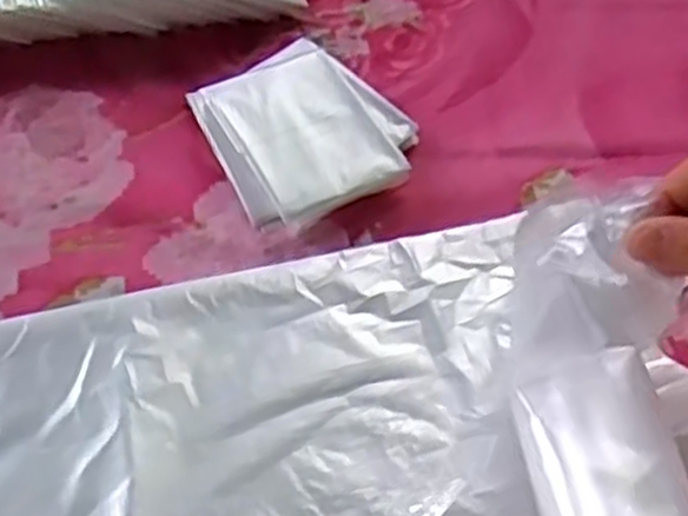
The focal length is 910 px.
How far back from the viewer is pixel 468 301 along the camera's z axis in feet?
1.235

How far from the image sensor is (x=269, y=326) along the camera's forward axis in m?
0.365

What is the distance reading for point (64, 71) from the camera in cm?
44.4

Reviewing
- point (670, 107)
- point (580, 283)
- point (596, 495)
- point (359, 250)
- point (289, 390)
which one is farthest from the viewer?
point (670, 107)

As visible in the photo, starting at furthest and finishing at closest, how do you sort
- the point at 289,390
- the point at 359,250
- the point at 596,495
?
1. the point at 359,250
2. the point at 289,390
3. the point at 596,495

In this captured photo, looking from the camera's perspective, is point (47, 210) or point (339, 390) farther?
point (47, 210)

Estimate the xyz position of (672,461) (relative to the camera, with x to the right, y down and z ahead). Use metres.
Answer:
(0.101, 0.063, 0.285)

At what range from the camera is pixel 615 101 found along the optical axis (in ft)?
1.464

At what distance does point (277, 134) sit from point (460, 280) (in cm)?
10.3

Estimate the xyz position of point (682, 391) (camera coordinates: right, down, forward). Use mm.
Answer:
(130, 52, 355)

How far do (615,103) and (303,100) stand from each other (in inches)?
6.02

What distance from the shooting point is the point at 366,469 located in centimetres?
33.3

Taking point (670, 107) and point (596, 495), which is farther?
point (670, 107)

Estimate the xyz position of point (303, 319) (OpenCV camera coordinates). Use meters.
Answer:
(-0.016, 0.025, 0.368)

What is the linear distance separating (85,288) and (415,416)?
14.5 cm

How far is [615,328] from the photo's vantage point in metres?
0.309

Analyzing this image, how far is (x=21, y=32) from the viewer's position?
1.431 ft

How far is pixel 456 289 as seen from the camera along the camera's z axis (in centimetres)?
38.1

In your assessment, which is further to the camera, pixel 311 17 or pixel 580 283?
pixel 311 17

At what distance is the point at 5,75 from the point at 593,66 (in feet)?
0.954

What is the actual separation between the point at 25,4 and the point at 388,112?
180mm

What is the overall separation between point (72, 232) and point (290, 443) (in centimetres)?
13.6

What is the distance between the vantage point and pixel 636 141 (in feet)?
1.409
